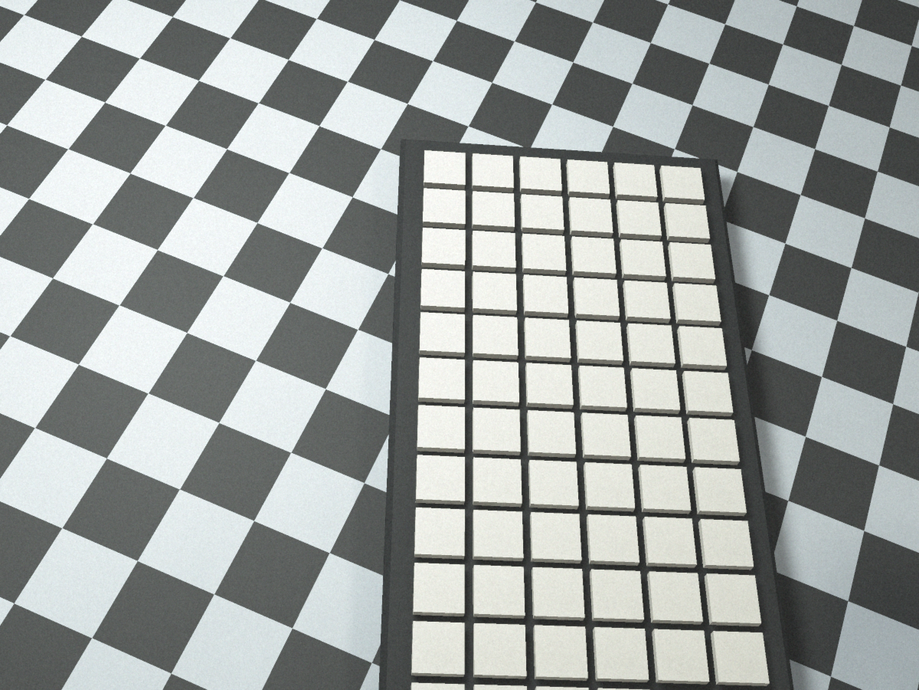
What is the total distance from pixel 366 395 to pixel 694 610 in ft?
0.447

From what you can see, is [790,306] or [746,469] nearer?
[746,469]

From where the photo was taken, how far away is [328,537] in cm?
39.2

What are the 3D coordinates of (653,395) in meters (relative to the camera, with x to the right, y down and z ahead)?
(0.069, 0.018, 0.413)

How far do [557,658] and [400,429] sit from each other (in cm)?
9.3

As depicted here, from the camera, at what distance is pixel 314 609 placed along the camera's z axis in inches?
14.93

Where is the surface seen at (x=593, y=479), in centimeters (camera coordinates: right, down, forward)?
(4.5, 4.5, 39.4)

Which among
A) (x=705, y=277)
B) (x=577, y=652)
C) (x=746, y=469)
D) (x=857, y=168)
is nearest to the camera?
(x=577, y=652)

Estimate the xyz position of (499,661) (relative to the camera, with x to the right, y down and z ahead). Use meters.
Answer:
(0.012, 0.097, 0.359)

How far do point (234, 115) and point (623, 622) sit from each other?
0.850 feet

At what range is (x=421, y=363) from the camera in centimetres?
41.1

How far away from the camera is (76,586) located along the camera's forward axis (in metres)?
0.376

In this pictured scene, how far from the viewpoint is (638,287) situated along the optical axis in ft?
1.433

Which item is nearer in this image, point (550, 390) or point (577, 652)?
point (577, 652)

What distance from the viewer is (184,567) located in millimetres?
382

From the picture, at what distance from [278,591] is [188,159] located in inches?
7.30

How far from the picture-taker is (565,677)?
358mm

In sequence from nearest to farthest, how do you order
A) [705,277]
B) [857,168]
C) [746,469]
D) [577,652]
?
1. [577,652]
2. [746,469]
3. [705,277]
4. [857,168]

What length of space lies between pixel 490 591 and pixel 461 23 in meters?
0.270

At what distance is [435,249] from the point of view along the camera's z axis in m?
0.437

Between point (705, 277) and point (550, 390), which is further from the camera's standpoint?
point (705, 277)

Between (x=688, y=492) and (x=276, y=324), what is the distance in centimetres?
16.1

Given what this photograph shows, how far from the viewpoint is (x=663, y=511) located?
1.287ft
